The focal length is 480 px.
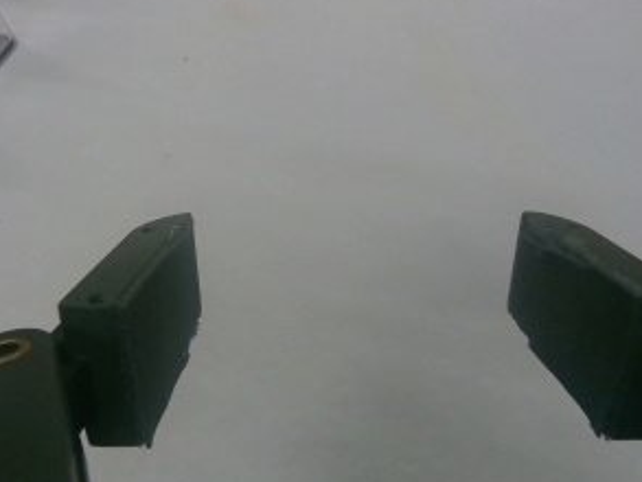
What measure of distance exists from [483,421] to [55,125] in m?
0.20

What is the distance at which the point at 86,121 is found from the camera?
201 millimetres

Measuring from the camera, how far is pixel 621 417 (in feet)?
0.24

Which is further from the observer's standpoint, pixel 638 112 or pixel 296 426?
pixel 638 112

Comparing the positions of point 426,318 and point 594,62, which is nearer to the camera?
point 426,318

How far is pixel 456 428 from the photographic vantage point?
0.444 feet

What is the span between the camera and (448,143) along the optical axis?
19.1cm

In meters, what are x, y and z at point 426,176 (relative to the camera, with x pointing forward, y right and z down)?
(0.183, 0.040, -0.025)

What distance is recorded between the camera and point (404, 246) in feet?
0.55

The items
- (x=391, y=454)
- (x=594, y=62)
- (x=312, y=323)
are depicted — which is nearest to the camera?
(x=391, y=454)

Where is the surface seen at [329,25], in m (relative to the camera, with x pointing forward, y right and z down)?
(0.231, 0.004, -0.104)

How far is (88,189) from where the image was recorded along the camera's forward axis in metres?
0.18

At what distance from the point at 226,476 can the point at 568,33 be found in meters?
0.24

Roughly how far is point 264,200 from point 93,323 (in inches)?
4.46

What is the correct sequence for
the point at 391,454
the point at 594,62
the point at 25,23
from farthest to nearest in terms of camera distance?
the point at 25,23, the point at 594,62, the point at 391,454

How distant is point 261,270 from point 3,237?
0.315 feet

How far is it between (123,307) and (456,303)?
0.373 ft

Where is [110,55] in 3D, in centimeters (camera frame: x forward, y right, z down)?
(22.3, -9.8, -8.7)

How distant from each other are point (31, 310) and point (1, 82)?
0.398 feet

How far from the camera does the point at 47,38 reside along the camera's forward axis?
0.757 feet

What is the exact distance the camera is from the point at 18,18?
0.24 metres

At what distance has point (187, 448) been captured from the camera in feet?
0.44

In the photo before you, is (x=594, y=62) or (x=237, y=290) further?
(x=594, y=62)
